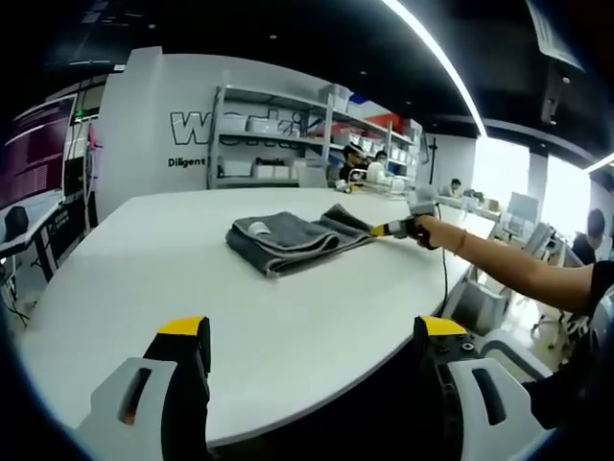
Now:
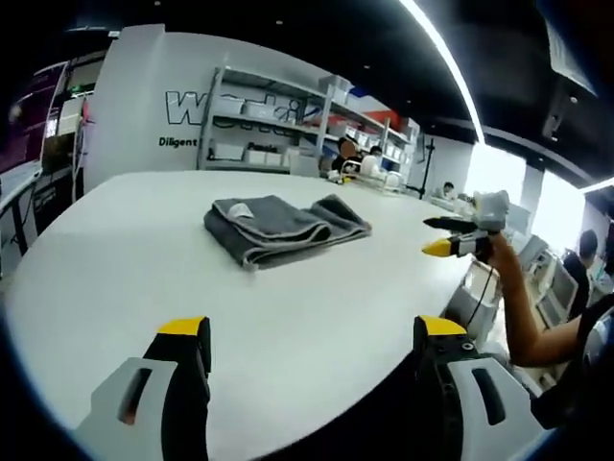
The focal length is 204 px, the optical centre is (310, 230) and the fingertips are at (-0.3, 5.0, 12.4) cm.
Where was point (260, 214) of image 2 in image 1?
[276, 230]
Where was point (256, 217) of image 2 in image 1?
[273, 233]
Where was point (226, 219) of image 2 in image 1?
[248, 236]
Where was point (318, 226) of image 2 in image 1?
[328, 236]
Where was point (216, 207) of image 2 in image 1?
[236, 227]
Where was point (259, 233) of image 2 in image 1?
[278, 247]
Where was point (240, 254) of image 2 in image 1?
[263, 266]
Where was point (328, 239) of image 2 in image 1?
[338, 247]
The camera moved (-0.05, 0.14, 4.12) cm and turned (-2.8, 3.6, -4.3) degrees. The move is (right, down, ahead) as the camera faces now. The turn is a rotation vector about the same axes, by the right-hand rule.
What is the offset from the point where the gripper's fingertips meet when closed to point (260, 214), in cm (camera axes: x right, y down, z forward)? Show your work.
Same point in image 1: (276, 230)
Lens distortion: small
With the camera's turn undone = (276, 230) rotated by (2.8, -3.6, 4.3) degrees = (263, 217)
Parallax in x = 263 - 260 = 3 px, too small to triangulate
Estimated depth ≈ 33.3 cm
Right of the camera ≈ -8.4 cm
Down from the camera ≈ -2.7 cm
From the fingertips = (right, down, depth) - fingertips = (-8.4, -2.7, 33.3) - (-0.3, 5.0, 12.4) = (-8.1, -7.7, 20.9) cm
Between the fingers? no
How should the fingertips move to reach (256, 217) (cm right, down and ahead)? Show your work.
Same point in image 1: (273, 233)
Lens distortion: small
With the camera's turn undone = (273, 233) rotated by (2.8, -3.6, 4.3) degrees = (260, 220)
Parallax in x = 260 - 256 = 4 px, too small to triangulate
Estimated depth ≈ 32.1 cm
Right of the camera ≈ -8.8 cm
Down from the camera ≈ -2.1 cm
From the fingertips = (right, down, depth) - fingertips = (-8.8, -2.1, 32.1) - (-0.3, 5.0, 12.4) = (-8.5, -7.1, 19.7) cm
Between the fingers? no
